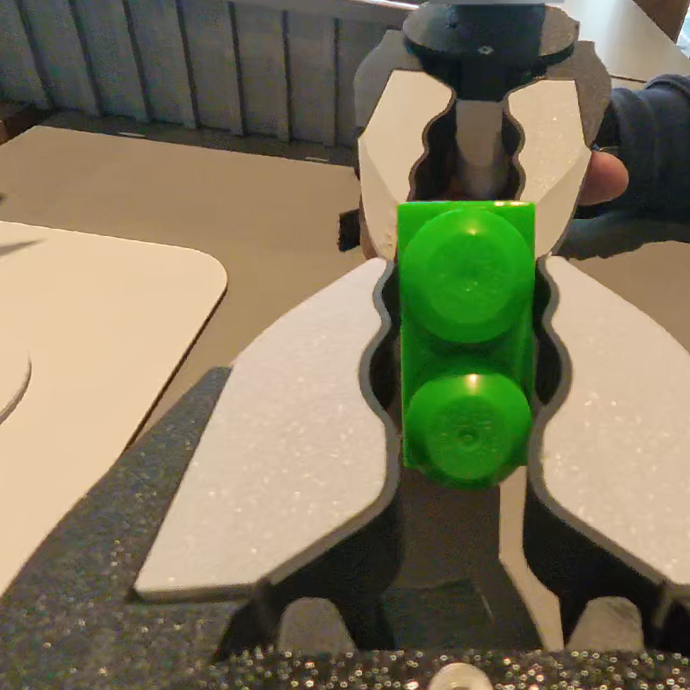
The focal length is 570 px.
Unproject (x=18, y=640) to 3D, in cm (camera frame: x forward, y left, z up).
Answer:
(6.7, 3.1, -2.9)

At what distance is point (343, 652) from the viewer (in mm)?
58

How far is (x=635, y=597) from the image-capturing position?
5.9 centimetres

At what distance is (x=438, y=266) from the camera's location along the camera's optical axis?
110 mm

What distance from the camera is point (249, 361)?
0.099 metres

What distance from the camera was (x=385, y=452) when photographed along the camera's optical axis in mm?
79

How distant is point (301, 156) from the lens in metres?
0.404

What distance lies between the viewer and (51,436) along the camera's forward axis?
225 millimetres

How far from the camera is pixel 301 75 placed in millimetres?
388

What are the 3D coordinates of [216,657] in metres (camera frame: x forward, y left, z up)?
(0.062, 0.011, -0.030)

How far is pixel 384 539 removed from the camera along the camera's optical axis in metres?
0.075
